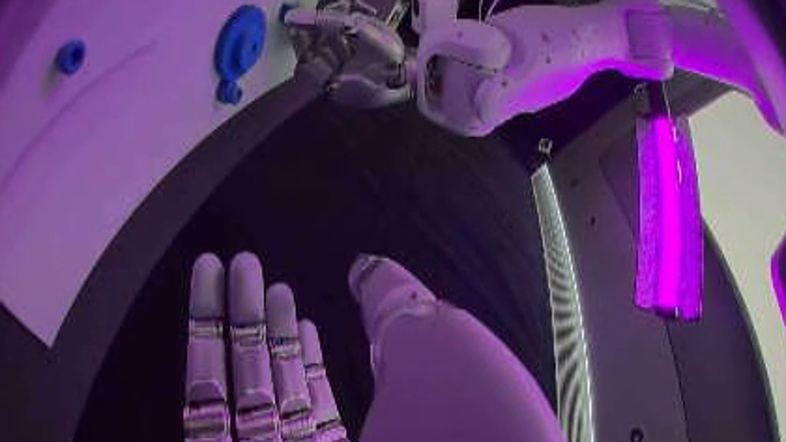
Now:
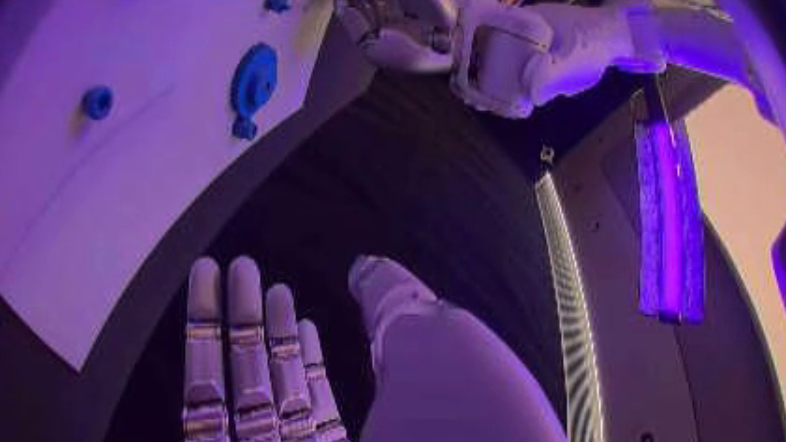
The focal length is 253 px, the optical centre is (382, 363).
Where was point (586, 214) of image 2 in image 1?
[582, 211]
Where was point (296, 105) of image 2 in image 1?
[285, 74]
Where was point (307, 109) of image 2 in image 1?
[299, 82]
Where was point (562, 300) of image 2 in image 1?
[555, 296]
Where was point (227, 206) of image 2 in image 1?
[211, 177]
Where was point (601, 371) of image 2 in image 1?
[593, 368]
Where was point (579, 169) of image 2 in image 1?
[576, 164]
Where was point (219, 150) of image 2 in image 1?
[202, 114]
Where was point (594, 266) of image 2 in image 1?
[588, 263]
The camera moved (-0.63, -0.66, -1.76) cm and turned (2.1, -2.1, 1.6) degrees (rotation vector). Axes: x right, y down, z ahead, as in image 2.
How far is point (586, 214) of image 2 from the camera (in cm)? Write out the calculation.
Match in image 1: (582, 211)
Lens distortion: too large to triangulate
Estimated depth ≈ 158.8 cm
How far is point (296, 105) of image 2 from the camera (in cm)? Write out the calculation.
Match in image 1: (285, 74)
Lens distortion: too large to triangulate
Estimated depth ≈ 28.5 cm
